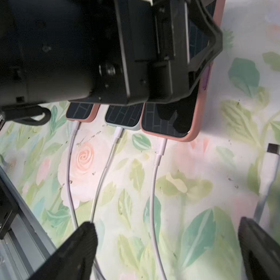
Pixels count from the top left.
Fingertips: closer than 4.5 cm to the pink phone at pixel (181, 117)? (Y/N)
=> N
